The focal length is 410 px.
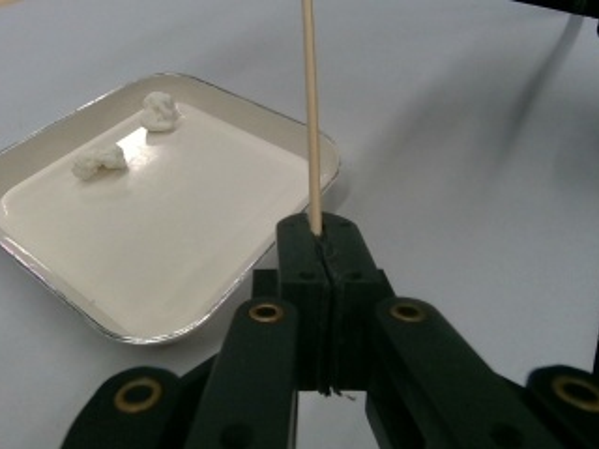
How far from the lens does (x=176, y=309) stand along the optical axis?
0.555ft

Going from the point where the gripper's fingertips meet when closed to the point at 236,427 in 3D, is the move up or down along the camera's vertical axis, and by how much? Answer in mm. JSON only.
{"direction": "down", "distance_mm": 17}

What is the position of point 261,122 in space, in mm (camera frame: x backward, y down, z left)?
(-243, -61, 23)

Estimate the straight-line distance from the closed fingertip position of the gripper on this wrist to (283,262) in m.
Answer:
0.03

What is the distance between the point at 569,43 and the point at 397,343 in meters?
0.41

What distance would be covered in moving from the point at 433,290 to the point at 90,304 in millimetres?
150

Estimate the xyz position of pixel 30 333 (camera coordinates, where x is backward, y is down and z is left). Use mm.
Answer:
(-158, 45, 110)

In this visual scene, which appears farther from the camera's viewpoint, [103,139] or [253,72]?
[253,72]

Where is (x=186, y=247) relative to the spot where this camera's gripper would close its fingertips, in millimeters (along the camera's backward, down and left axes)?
(-76, 4, 56)

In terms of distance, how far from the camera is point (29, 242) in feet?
0.61

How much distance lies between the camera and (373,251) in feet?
0.65

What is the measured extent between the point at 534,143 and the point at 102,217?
259mm

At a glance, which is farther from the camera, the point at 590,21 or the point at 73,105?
the point at 590,21

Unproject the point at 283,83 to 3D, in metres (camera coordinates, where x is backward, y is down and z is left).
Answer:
(-0.295, -0.103, 0.012)

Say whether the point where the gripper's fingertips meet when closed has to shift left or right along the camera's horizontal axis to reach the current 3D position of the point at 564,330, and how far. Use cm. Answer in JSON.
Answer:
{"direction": "right", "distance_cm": 11.0}

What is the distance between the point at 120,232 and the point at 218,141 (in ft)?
0.27

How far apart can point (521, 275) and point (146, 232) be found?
0.586ft

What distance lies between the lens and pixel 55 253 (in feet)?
0.60

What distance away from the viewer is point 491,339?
17.3 cm

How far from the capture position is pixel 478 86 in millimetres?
306

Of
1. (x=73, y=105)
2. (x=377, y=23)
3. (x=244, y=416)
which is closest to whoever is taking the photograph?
(x=244, y=416)

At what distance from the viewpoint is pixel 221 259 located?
18.8 centimetres

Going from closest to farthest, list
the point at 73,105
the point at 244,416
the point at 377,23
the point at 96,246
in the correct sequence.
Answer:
the point at 244,416, the point at 96,246, the point at 73,105, the point at 377,23

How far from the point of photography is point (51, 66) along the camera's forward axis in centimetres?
29.3

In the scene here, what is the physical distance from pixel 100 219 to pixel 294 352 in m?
0.17

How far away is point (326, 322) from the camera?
0.08 m
